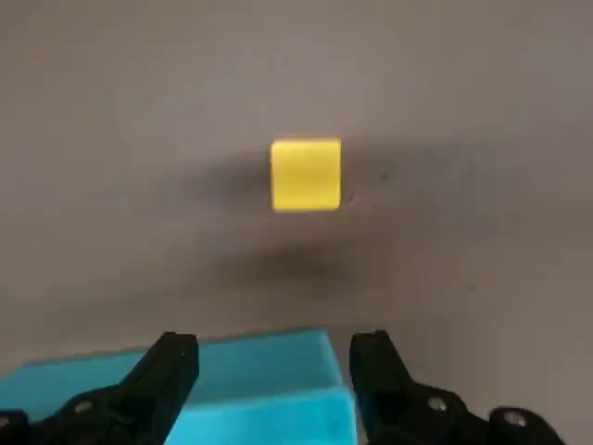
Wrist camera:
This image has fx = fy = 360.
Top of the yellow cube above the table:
5 cm
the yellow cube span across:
5 cm
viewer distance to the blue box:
25 cm
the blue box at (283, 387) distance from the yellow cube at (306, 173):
15 cm
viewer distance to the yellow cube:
25 cm
